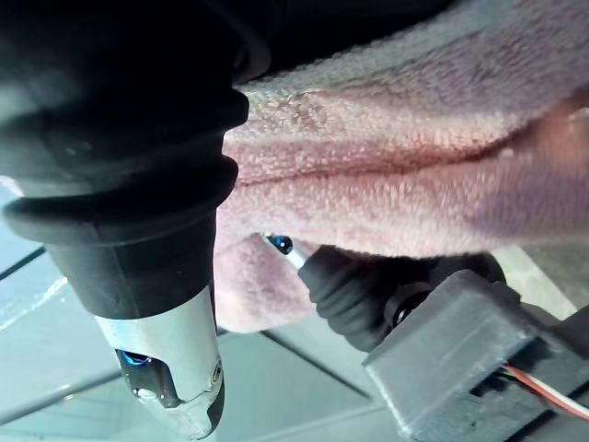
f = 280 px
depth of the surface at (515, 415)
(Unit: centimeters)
9.6 cm
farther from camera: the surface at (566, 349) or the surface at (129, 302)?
the surface at (566, 349)
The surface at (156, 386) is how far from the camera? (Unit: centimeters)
7.6 cm
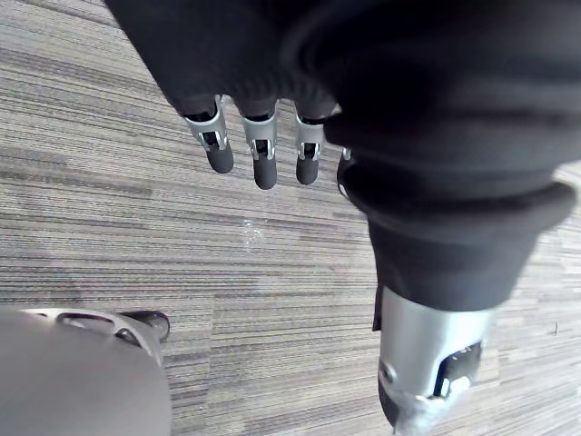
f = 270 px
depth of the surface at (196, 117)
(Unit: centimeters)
12.5 cm
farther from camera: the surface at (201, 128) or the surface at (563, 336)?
the surface at (563, 336)
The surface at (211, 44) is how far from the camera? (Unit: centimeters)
6.8 cm
